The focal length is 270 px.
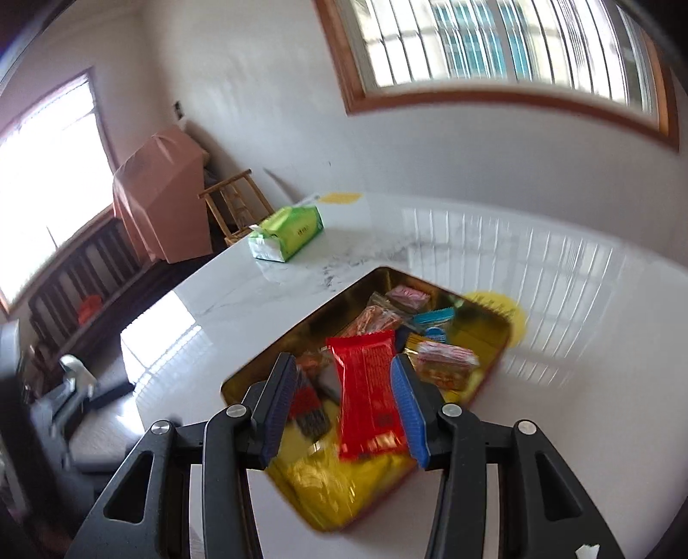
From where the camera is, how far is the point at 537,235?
37.5 centimetres

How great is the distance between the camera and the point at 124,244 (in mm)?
1954

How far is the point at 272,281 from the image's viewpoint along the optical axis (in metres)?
0.449

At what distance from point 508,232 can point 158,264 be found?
91.74 inches

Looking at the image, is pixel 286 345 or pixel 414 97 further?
pixel 414 97

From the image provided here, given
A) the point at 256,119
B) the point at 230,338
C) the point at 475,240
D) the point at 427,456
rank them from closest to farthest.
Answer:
the point at 427,456 < the point at 230,338 < the point at 475,240 < the point at 256,119

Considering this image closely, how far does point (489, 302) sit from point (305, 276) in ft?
0.938

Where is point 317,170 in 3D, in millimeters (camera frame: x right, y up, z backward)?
(-143, 691, -1395)

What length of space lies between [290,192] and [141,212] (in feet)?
4.029

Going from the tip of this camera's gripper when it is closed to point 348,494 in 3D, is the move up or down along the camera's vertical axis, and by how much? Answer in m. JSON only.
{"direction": "down", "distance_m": 0.115}

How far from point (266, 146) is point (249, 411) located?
1.786 m

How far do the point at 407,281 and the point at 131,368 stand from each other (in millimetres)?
485

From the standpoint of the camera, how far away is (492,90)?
0.638m

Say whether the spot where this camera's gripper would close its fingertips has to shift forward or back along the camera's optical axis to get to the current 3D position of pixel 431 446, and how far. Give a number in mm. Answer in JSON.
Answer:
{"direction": "back", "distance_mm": 66}

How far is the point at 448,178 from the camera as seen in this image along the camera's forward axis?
0.991m

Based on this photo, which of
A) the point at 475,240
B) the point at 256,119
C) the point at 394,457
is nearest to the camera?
the point at 394,457

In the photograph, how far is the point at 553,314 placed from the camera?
249mm

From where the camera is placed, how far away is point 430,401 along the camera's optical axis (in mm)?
80

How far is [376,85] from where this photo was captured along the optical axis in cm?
103.6

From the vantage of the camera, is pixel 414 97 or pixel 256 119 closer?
pixel 414 97

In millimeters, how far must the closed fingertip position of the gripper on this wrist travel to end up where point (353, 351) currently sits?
84

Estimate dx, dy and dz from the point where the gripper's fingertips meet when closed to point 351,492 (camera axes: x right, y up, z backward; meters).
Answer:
(0.006, -0.113, -0.027)

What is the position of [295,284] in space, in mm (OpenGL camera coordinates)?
(-76, 13, -427)

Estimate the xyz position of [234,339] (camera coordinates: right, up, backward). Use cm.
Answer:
(-15.4, -6.8, -35.6)

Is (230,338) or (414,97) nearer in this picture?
(230,338)

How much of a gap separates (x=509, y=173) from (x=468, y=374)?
98.0 cm

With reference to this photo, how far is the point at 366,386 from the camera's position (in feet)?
0.642
